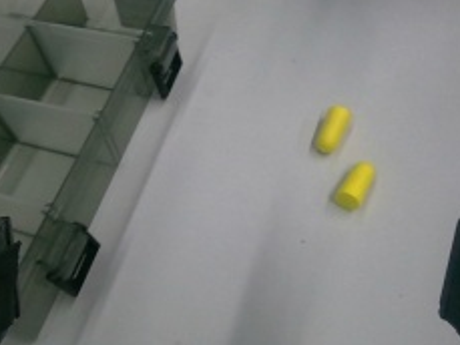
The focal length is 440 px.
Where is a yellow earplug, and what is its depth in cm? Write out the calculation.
Position in the image: (352, 193)
Endpoints: (345, 206), (366, 163)
Apparent size = sqrt((366 - 345)^2 + (206 - 163)^2) = 48 px
True size: about 2.4 cm
Depth = focal length * true size / apparent size = 440 * 2.4 / 48 = 22.0 cm
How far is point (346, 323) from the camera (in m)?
0.188
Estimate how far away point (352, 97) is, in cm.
24.1
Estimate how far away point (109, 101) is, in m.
0.199
